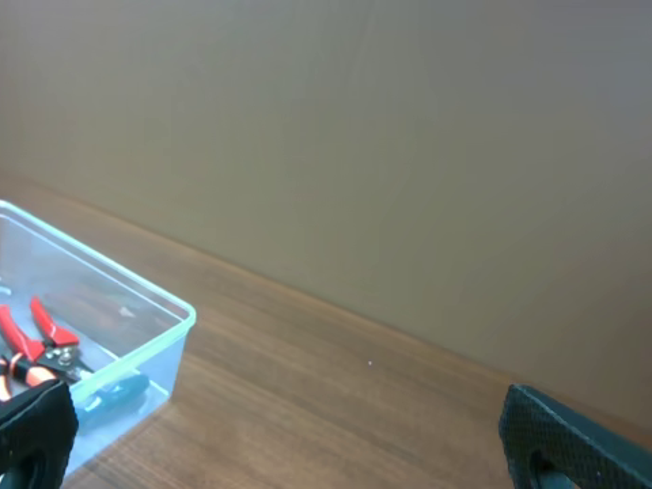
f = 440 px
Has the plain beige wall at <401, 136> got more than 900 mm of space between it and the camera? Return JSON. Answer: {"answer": false}
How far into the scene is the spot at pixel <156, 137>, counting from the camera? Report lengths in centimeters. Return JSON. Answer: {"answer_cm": 67.2}
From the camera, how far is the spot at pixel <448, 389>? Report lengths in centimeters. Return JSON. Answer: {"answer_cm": 54.9}
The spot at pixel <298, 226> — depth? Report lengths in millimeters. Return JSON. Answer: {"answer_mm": 648}
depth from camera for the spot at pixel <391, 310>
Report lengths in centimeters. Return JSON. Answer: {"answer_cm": 64.6}
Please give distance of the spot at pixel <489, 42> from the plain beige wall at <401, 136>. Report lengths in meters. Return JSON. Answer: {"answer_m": 0.140}
